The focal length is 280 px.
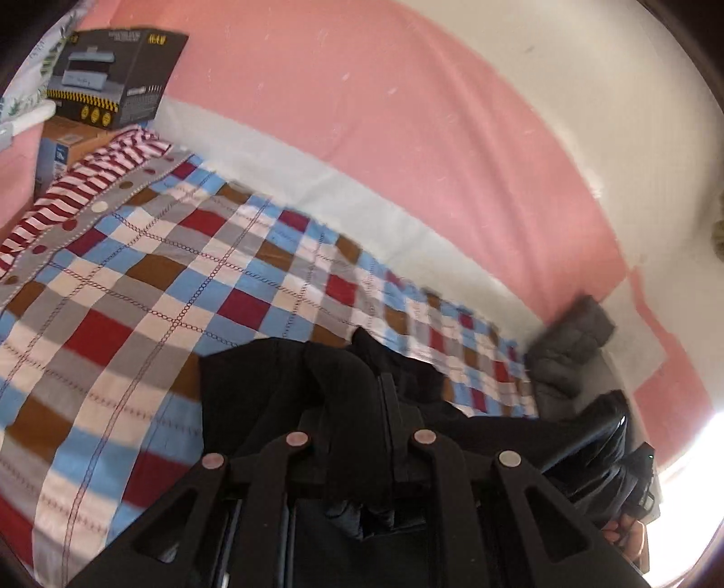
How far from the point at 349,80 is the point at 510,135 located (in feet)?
1.295

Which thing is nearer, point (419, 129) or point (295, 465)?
point (295, 465)

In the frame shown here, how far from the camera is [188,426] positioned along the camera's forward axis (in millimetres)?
254

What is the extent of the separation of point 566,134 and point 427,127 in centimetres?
39.0

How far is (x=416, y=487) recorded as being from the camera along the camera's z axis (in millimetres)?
65

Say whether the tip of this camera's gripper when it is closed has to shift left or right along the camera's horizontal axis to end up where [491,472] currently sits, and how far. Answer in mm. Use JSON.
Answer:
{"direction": "right", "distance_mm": 39}

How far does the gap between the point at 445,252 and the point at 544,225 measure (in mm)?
319

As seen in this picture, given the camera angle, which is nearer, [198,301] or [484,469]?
[484,469]

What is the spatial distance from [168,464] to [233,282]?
0.301m

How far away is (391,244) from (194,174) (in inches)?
20.51

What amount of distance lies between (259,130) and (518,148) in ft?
2.029

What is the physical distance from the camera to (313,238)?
62.1 cm

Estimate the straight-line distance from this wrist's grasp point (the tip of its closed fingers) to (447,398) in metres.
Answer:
0.534

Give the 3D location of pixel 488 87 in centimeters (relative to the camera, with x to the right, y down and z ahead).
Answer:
(29.4, -49.9, 42.5)

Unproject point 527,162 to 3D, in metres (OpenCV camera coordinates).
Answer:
(0.428, -0.371, 0.537)

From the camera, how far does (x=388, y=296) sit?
680mm

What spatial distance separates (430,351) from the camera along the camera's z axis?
26.15 inches

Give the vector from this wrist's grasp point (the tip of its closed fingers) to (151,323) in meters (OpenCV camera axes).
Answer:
(-0.275, -0.016, 0.165)

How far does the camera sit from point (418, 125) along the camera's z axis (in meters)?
0.513

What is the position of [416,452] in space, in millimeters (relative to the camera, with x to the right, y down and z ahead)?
(17, 43, 74)

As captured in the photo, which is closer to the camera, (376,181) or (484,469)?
(484,469)

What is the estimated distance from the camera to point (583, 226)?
63.0 centimetres

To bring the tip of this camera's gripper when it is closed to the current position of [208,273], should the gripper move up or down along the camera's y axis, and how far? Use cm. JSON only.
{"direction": "up", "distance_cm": 9.3}

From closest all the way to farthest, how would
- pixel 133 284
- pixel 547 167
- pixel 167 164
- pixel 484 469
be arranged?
pixel 484 469 → pixel 133 284 → pixel 167 164 → pixel 547 167

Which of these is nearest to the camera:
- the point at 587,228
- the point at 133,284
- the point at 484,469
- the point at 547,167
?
the point at 484,469

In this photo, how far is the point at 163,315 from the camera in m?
0.314

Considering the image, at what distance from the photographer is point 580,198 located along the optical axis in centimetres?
57.2
